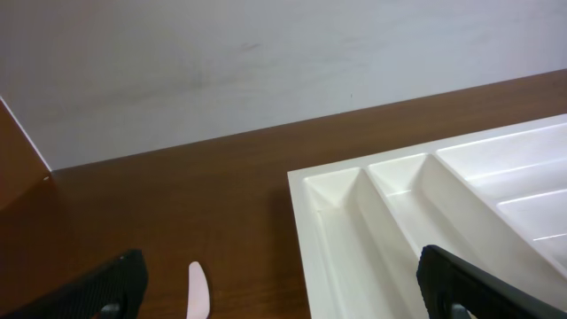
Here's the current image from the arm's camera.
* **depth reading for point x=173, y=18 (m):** 0.515
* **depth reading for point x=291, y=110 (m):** 0.604
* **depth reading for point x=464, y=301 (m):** 0.073
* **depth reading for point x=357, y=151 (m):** 0.469
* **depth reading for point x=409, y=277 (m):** 0.252
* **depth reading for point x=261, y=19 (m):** 0.521
